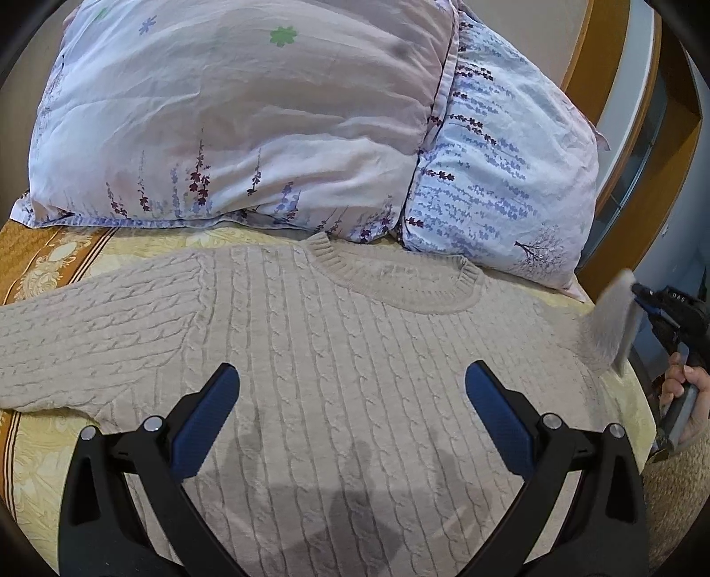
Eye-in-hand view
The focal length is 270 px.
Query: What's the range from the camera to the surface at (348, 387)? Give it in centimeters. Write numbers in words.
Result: Eighteen centimetres.
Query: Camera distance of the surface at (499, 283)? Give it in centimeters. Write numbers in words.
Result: Thirty-three centimetres.
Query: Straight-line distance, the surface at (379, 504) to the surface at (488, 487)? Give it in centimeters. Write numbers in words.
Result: Eight centimetres.
